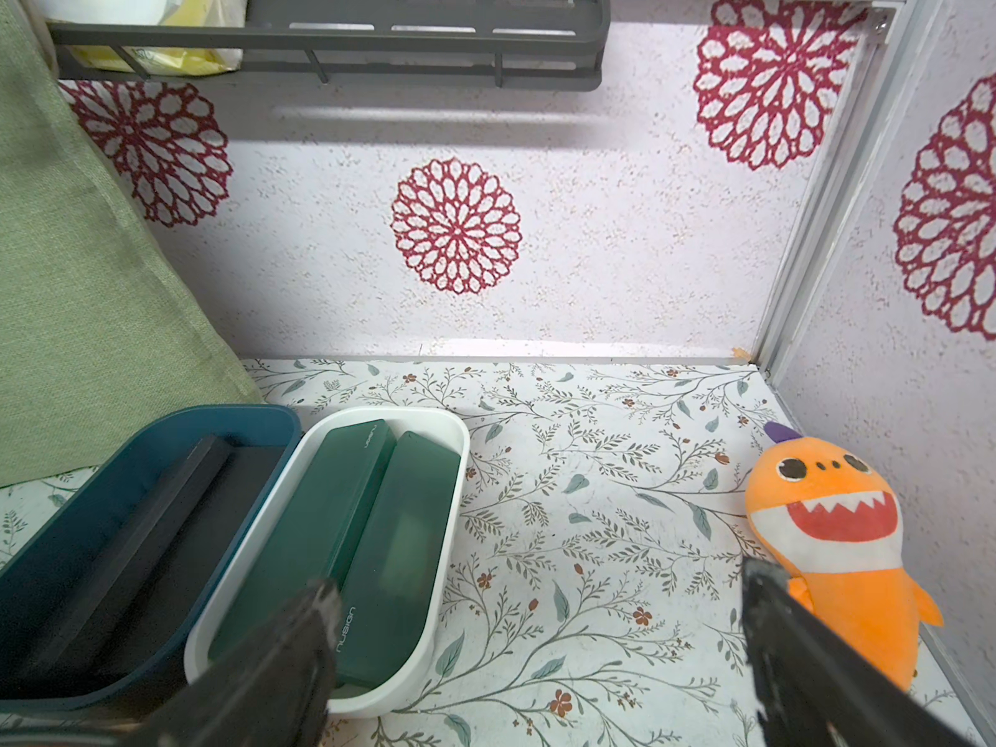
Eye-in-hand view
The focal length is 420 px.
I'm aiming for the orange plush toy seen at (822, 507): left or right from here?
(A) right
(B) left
A
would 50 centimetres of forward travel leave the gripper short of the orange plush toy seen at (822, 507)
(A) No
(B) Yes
A
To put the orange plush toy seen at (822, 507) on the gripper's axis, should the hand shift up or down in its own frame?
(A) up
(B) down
B
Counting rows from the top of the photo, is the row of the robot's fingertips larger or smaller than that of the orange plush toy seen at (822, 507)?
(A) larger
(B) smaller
A
